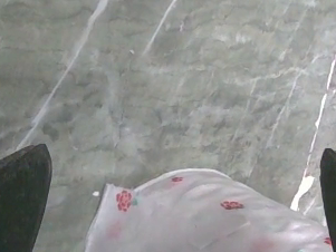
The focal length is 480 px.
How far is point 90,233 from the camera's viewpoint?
0.768 feet

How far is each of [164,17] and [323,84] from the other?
13.1 cm

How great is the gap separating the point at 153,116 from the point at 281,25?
9.6cm

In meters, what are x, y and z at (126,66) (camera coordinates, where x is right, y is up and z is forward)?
(-0.018, 0.028, 0.222)

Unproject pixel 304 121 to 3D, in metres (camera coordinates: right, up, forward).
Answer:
(0.088, 0.003, 0.304)

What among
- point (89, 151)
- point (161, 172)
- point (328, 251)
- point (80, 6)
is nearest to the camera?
point (328, 251)

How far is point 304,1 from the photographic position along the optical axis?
0.277 meters

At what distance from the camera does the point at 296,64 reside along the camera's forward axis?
286 millimetres

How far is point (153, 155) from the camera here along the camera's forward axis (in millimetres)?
244

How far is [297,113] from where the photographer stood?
0.977 feet

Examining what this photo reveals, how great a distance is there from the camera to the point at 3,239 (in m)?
0.120

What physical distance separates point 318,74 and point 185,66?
105 millimetres

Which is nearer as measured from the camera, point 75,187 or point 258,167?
point 75,187

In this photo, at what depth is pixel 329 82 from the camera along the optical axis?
30.9 cm

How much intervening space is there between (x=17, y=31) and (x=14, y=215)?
91 mm

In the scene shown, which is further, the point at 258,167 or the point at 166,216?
the point at 258,167

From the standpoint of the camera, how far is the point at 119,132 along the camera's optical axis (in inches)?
9.03

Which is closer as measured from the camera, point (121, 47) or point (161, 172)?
point (121, 47)

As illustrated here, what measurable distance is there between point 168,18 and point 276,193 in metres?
0.139

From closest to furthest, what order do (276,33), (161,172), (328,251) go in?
1. (328,251)
2. (161,172)
3. (276,33)

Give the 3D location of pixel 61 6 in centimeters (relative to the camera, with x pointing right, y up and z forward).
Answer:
(-4.3, 4.9, 19.9)

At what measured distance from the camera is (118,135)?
0.754 feet

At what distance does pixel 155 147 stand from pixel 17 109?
0.072m
